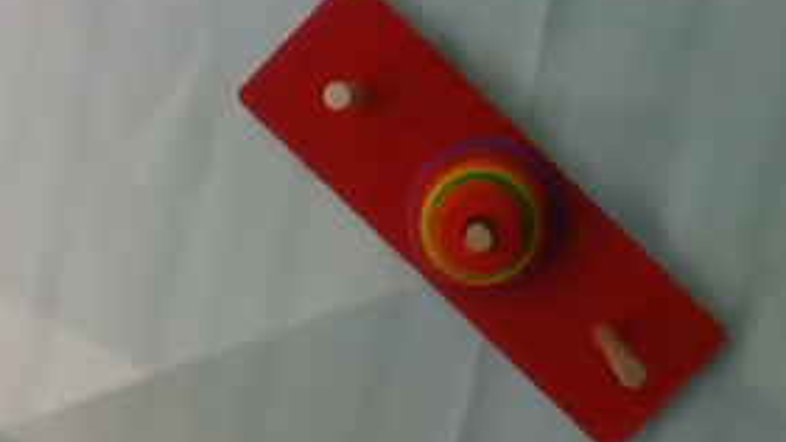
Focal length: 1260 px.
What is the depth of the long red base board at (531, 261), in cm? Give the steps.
Actual size ≈ 17.8 cm
Endpoints: (293, 33), (670, 395)
Size in pixels = √((670 - 293)² + (395 - 33)²) = 523 px
Depth = focal length × actual size / size in pixels = 1260 × 17.8 / 523 = 42.9 cm
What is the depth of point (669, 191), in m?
0.44
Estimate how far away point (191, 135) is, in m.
0.44
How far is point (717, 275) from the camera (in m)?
0.44
